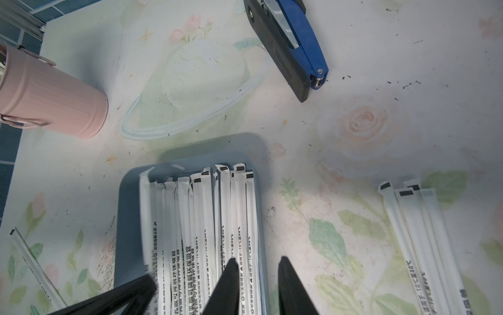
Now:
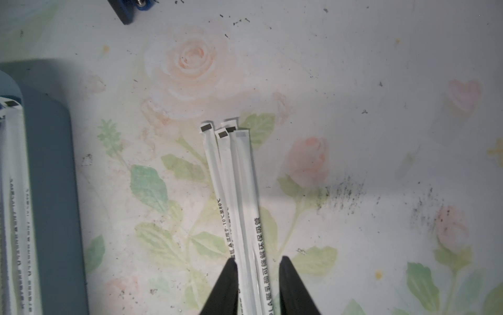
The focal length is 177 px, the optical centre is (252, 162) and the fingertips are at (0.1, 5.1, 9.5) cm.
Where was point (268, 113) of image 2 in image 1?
[456, 170]
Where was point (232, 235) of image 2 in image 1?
[433, 305]
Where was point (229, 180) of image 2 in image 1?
[421, 243]
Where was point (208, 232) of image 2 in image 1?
[395, 295]
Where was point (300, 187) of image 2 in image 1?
out of view
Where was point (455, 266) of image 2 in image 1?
out of view
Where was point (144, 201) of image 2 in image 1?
[323, 253]
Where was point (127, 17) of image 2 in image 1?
[305, 96]
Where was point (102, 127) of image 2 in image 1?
[283, 185]
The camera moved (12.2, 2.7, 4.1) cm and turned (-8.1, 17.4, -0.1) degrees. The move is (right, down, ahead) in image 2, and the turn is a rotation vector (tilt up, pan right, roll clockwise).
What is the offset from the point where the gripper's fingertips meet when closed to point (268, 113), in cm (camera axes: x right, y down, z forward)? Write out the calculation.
Match in image 1: (456, 170)
Lens distortion: small
With the camera's turn undone = (456, 170) rotated by (8.1, -17.4, 0.1) degrees = (362, 146)
Shift in x = 362 - 268 = 94 px
Pixels from centre = 362 - 252 = 110 px
Depth = (focal length * move right - pixels from centre * move ahead) / shift = (177 * 12.2 - 110 * 4.1) / 94 = (2159.4 - 451) / 94 = 1708.4 / 94 = 18.2 cm
Right of the camera: about 1.6 cm
Down from the camera: about -4.7 cm
Offset = (right, down, depth) - fingertips = (1.6, -4.7, 18.2) - (0.1, 5.1, 9.5) = (1.5, -9.8, 8.7) cm
Would the fingertips close on that exact spot? no
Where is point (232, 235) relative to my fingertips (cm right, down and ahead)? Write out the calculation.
Match in image 1: (433, 305)
Lens distortion: small
With the camera's turn undone = (433, 305) rotated by (8.1, -17.4, 0.1) degrees = (338, 245)
Shift in x = 338 - 232 = 106 px
Pixels from centre = 338 - 252 = 86 px
Depth = (focal length * move right - pixels from centre * move ahead) / shift = (177 * 12.2 - 86 * 4.1) / 106 = (2159.4 - 352.6) / 106 = 1806.8 / 106 = 17.0 cm
Right of the camera: about -2.0 cm
Down from the camera: about 6.5 cm
Offset = (right, down, depth) - fingertips = (-2.0, 6.5, 17.0) - (0.1, 5.1, 9.5) = (-2.1, 1.4, 7.5) cm
Would the fingertips close on that exact spot? no
